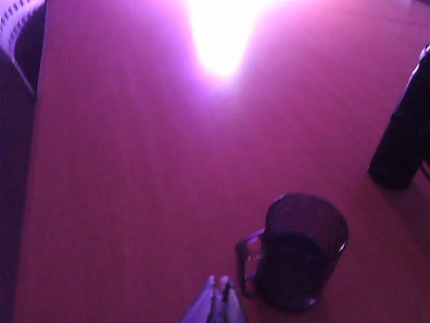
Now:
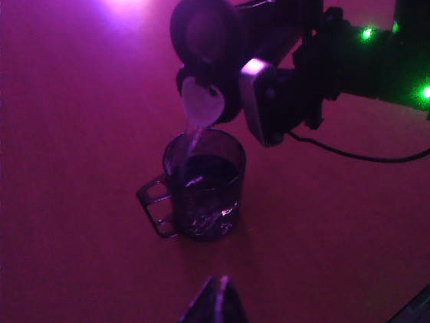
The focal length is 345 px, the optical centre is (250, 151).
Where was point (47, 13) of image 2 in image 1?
[164, 71]
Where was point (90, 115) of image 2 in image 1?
[189, 164]
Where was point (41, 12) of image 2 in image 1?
[159, 70]
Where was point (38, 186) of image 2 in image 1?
[136, 220]
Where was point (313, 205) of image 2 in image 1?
[402, 297]
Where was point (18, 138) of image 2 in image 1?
[125, 174]
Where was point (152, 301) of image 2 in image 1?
out of view
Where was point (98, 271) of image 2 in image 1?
[178, 318]
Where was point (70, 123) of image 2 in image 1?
[170, 168]
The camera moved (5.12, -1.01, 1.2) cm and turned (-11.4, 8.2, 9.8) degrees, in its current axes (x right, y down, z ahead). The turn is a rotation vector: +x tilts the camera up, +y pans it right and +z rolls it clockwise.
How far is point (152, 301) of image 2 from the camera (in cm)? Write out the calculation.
Same point in image 1: out of view, so can't triangulate
Depth by eye ≈ 32.4 cm
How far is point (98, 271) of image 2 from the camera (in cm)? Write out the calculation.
Same point in image 1: (178, 318)
Lens distortion: small
With the camera's turn undone = (178, 318) rotated by (11.4, -8.2, -9.8) degrees = (155, 257)
Shift in x = 155 − 98 = 57 px
Pixels from centre = 155 − 250 = -95 px
Depth = (focal length × move right − pixels from centre × move ahead) ÷ shift = (345 × 5.12 − (-95) × 1.2) ÷ 57 = (1766.4 − (-114)) ÷ 57 = 1880.4 ÷ 57 = 33.0 cm
